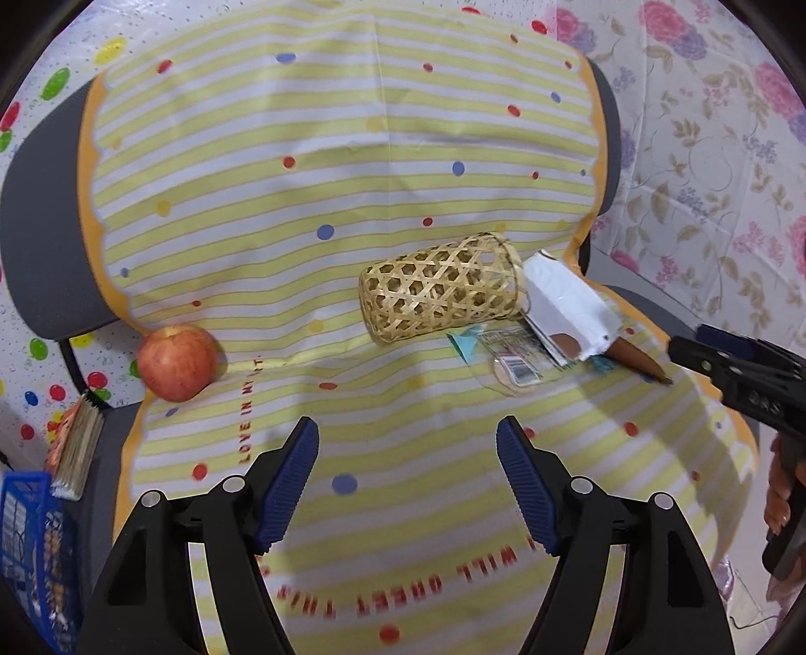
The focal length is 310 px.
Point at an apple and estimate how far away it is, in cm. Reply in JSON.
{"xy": [177, 357], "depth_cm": 21.6}
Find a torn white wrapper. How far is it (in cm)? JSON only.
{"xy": [566, 312], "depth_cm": 26.7}
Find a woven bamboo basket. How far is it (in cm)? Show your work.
Position in the image: (468, 280)
Edges: (433, 247), (450, 327)
Apparent size = √((450 - 433)² + (327 - 247)²) = 82 px
True size ≈ 7.0 cm
Distance from the camera = focal length · true size / apparent size = 310 · 7.0 / 82 = 26.5 cm
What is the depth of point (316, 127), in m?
0.188
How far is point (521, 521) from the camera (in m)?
0.148
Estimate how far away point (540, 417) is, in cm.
21.2
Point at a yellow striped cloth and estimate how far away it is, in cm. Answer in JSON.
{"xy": [281, 148], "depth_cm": 18.5}
